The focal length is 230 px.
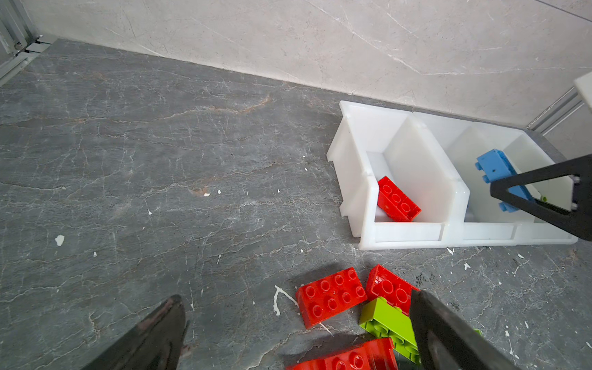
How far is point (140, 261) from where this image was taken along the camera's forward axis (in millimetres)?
220

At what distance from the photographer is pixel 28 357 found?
6.71 inches

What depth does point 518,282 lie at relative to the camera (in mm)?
306

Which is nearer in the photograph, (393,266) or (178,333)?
(178,333)

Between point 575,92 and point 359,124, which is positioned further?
point 575,92

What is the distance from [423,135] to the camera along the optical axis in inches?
12.42

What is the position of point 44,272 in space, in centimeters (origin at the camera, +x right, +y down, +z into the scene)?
(-20.9, 6.8, 20.0)

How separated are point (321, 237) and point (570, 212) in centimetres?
22.5

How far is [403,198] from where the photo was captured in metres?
0.31

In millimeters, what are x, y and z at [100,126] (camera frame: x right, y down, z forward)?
(-247, -69, 297)

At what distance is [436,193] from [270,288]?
22.4 cm

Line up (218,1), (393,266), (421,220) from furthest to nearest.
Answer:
(218,1), (421,220), (393,266)

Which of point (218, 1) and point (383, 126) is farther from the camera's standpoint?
point (218, 1)

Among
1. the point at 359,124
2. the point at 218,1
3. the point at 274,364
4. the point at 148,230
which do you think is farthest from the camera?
the point at 218,1

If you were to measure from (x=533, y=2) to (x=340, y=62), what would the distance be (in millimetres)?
375

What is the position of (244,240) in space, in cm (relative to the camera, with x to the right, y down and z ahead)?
(-5.5, 5.6, 25.5)

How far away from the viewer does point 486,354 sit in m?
0.06

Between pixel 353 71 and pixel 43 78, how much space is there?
512 millimetres

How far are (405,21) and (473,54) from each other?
0.19 meters

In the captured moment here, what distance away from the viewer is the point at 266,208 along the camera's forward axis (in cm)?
28.3

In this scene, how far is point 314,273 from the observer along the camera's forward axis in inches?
9.85

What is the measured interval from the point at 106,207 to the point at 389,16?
20.46 inches

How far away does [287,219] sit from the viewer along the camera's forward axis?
28.2 cm
